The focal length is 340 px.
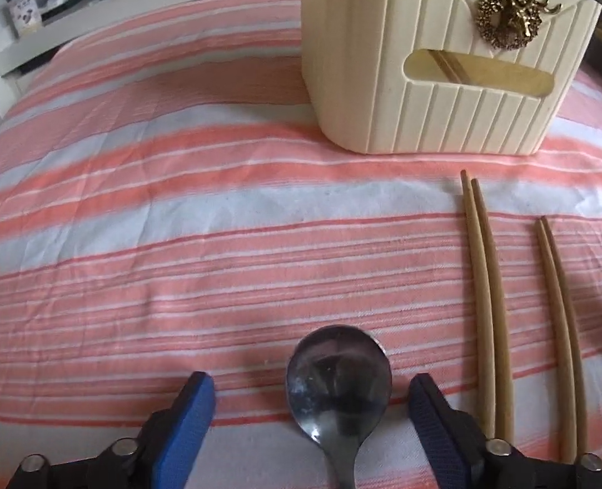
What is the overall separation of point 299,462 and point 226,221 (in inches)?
4.19

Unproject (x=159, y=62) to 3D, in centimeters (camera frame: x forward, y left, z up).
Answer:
(27.3, 13.2, 17.6)

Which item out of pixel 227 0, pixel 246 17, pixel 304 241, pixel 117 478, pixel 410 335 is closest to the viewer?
pixel 117 478

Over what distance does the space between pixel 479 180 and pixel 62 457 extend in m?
0.24

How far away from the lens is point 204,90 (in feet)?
0.75

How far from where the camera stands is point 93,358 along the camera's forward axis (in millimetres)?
119

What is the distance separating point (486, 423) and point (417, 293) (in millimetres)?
59

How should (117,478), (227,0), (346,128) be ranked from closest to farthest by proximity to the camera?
(117,478) < (346,128) < (227,0)

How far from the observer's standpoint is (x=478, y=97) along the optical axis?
15.3 centimetres

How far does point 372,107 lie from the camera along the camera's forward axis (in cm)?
15.9

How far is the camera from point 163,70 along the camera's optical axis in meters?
0.26

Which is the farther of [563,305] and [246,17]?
[246,17]

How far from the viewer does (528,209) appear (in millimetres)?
161

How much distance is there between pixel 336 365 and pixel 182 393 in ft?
0.16

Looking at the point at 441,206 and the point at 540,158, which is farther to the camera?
the point at 540,158

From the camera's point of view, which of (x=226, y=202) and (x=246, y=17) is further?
(x=246, y=17)

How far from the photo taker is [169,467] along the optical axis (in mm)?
67

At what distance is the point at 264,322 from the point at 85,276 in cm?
9.2

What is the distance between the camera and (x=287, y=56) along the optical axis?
0.851 ft

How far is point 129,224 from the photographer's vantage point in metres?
0.16

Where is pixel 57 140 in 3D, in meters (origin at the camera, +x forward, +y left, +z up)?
(0.212, 0.190, 0.089)

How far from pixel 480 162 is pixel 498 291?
91 millimetres

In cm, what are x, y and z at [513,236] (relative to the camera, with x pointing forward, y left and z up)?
(15.0, -10.7, 0.7)
